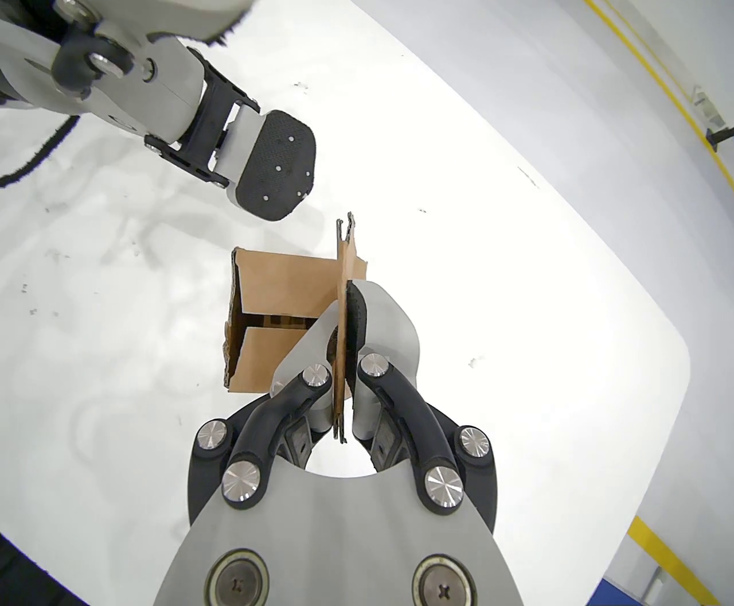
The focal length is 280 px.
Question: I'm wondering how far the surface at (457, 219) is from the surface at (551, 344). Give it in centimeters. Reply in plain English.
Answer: That's roughly 17.7 centimeters.

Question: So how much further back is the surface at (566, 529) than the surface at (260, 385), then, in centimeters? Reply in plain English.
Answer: It's 11.8 centimeters farther away.

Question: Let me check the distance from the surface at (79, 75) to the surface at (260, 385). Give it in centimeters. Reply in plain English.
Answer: My estimate is 14.1 centimeters.

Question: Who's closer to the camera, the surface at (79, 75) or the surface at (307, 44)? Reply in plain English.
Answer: The surface at (79, 75), by the look of it.

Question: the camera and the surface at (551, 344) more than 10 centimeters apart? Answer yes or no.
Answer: yes

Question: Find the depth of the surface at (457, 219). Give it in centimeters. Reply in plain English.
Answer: About 28.7 centimeters.

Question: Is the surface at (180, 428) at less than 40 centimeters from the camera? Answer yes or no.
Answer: yes

